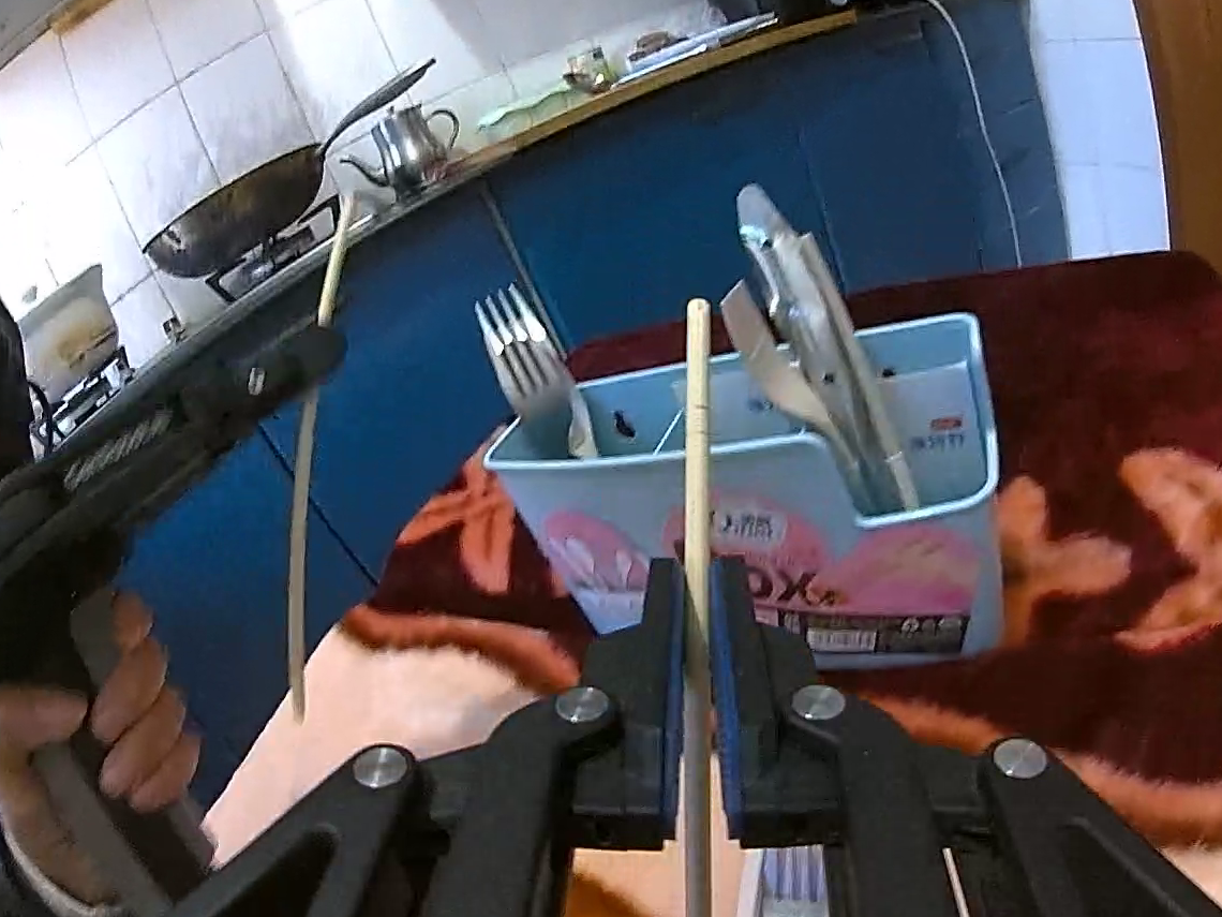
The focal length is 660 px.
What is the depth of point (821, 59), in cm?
90.6
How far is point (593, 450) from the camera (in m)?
0.287
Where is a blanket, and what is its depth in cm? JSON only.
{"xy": [1208, 645], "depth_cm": 16.8}
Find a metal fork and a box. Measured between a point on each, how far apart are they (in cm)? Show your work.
Metal fork: pixel (528, 368), depth ≈ 27.8 cm
Box: pixel (898, 586), depth ≈ 21.1 cm
Offset in the image plane ≈ 16.1 cm
Depth offset = 27.8 − 21.1 = 6.7 cm
Distance = √(offset in the image plane² + depth offset²) = √(16.1² + 6.7²) = 17.4 cm
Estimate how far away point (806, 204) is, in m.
0.963
